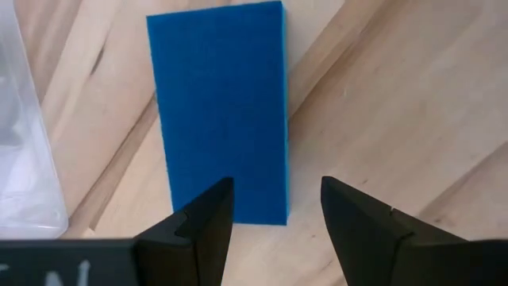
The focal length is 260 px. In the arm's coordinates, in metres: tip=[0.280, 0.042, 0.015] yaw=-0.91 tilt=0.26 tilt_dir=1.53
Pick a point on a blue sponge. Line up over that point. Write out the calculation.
Blue sponge: pixel (217, 44)
Where the gripper would land: (283, 179)
Offset right in the image ≈ -0.030 m
Offset up in the image ≈ 0.063 m
Image right, in the arm's axes = (cos(yaw), sin(yaw)) = (cos(-0.91), sin(-0.91)) = (0.614, -0.790)
Image up, in the arm's axes = (-sin(yaw), cos(yaw)) = (0.790, 0.614)
Move = offset right · image right + offset up · image up = -0.030 · (0.614, -0.790) + 0.063 · (0.790, 0.614) = (0.031, 0.062) m
Goal = tip + move = (0.280, 0.042) + (0.031, 0.062) = (0.311, 0.104) m
Distance to move = √(0.031² + 0.062²) = 0.069 m
Lined up to begin with (within 0.02 m)? 0.069 ≥ 0.02, so no
